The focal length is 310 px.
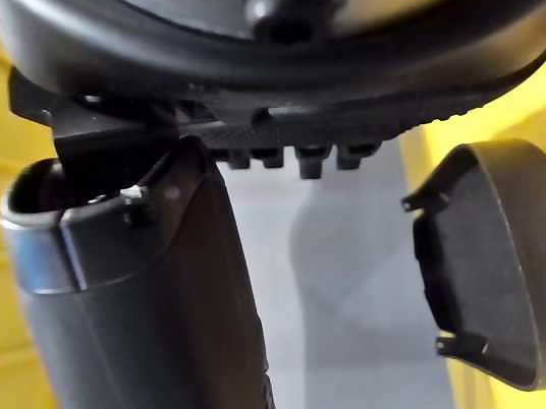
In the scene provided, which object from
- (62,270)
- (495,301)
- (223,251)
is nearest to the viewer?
(62,270)

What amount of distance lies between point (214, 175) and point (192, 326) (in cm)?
3.4

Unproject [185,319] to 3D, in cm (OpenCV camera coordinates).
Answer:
(-1.7, 2.3, 6.2)

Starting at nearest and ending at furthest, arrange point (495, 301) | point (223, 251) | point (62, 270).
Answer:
point (62, 270), point (223, 251), point (495, 301)

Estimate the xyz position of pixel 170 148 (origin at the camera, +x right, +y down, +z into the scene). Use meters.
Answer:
(-0.024, -0.013, 0.071)

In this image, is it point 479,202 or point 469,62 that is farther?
point 479,202

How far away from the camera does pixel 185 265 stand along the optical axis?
0.061 meters

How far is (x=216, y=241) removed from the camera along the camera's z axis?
0.071 metres

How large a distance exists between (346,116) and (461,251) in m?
0.190

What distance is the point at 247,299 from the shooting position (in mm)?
85

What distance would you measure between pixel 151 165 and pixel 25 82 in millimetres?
35

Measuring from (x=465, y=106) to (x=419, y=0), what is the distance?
0.101 feet

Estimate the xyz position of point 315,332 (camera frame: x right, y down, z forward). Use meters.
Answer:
(0.066, 0.203, 0.500)

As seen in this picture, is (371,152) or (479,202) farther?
(479,202)

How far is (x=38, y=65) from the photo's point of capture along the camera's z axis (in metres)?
0.058

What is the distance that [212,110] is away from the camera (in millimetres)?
71

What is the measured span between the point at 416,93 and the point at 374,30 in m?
0.018

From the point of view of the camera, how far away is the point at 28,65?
5.9 cm

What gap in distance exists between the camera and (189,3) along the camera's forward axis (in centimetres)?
4.8

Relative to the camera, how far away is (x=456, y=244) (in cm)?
22.4

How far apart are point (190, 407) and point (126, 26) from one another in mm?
75

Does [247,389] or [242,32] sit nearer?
[242,32]

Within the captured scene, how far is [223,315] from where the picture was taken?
0.240ft
